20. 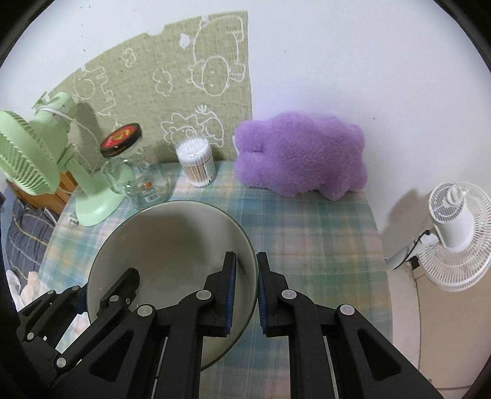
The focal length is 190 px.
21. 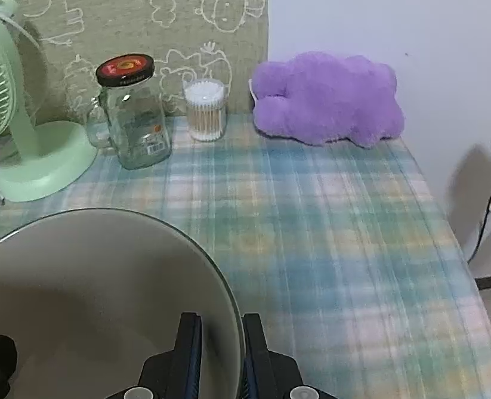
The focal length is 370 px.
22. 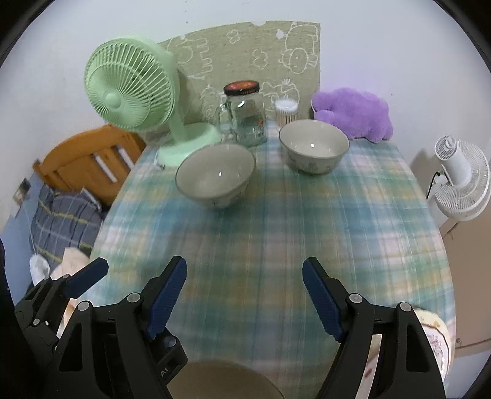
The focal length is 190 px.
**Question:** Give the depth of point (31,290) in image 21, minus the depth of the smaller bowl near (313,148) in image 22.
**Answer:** -20.3 centimetres

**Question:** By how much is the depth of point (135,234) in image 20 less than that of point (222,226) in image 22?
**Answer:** 15.7 centimetres

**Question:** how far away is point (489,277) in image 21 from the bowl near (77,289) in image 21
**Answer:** approximately 136.7 centimetres

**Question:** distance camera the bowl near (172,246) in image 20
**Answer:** approximately 15.3 centimetres

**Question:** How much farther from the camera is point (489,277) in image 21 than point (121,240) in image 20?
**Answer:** 96.0 centimetres

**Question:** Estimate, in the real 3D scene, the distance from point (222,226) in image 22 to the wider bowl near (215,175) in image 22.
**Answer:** approximately 9.3 centimetres

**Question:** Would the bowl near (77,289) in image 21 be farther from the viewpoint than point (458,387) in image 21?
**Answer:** no

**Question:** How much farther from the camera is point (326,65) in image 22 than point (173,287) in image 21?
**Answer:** 19.2 centimetres

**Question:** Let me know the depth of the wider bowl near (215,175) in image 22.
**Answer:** approximately 32.6 centimetres

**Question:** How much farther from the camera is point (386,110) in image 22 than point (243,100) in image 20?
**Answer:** 5.4 centimetres

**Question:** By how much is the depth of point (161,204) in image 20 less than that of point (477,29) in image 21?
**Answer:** 33.5 centimetres

